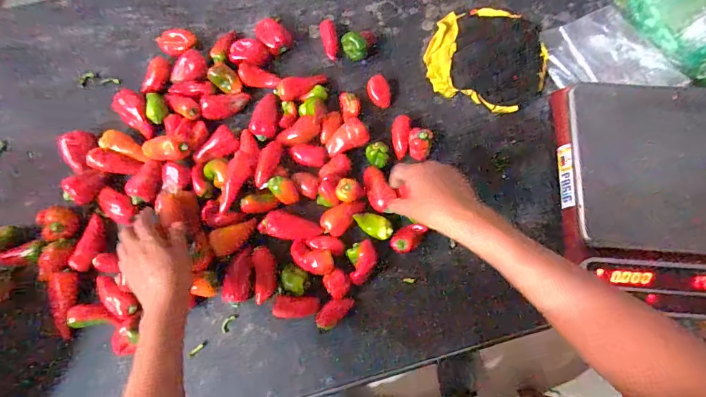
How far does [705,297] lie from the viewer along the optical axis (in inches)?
20.49

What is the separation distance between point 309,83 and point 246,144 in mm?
143

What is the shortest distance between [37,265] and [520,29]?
0.824m

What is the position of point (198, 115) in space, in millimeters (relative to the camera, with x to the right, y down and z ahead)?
(-238, -127, 615)

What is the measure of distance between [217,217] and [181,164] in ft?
0.345

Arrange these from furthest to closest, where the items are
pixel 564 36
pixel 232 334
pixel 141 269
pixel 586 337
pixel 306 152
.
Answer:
1. pixel 564 36
2. pixel 306 152
3. pixel 232 334
4. pixel 141 269
5. pixel 586 337

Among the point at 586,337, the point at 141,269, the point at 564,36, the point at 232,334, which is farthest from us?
the point at 564,36

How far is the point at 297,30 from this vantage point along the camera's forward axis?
26.37 inches

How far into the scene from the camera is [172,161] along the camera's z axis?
0.585 meters

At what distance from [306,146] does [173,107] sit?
0.701 ft

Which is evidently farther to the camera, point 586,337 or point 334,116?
point 334,116

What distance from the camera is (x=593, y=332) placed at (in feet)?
1.137

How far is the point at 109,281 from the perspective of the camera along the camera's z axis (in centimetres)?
55.4

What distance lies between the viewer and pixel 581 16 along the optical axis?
0.698 meters

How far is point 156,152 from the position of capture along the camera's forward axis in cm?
58.3

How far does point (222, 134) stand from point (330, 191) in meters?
0.185

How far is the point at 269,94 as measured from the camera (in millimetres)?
638

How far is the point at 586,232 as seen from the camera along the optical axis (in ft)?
1.648

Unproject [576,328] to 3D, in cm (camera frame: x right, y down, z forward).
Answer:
(19.7, 11.5, 35.3)

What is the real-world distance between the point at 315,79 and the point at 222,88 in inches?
5.81

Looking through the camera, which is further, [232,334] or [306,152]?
[306,152]

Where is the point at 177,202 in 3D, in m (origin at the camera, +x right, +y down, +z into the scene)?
(-0.254, 0.006, 0.581)
